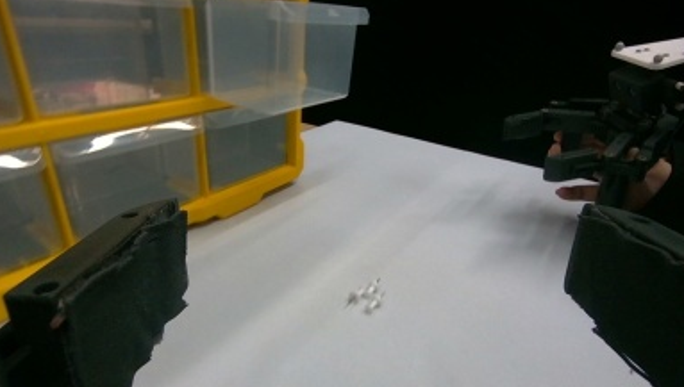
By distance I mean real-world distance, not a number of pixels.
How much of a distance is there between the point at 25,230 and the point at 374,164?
15.70 inches

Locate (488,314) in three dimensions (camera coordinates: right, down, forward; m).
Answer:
(0.111, 0.092, 0.292)

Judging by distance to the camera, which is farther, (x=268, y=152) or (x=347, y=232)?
(x=268, y=152)

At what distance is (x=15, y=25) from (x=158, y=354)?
21.1cm

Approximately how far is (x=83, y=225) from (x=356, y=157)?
14.40 inches

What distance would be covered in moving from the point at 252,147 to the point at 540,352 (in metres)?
0.31

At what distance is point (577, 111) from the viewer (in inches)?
15.29

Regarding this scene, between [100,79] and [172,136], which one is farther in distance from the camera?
[172,136]

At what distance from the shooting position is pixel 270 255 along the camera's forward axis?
1.107 feet

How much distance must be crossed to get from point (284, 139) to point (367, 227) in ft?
0.46

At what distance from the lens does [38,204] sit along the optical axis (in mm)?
256

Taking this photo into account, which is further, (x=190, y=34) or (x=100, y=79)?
(x=190, y=34)

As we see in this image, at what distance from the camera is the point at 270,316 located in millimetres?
272

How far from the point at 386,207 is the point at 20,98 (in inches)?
12.88

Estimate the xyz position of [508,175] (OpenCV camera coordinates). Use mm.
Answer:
(236, -25, 552)

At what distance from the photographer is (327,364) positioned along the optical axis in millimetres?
239

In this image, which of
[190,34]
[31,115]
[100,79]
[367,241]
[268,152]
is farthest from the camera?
[268,152]

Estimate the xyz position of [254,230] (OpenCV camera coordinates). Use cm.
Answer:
(-8.4, 3.6, 37.1)

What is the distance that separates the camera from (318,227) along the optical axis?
0.39 m

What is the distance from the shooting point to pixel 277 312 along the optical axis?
276 mm

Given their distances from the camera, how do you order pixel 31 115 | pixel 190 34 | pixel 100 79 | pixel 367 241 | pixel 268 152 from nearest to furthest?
pixel 31 115 → pixel 100 79 → pixel 190 34 → pixel 367 241 → pixel 268 152

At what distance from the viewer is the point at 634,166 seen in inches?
12.19

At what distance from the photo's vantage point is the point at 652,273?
0.228 ft
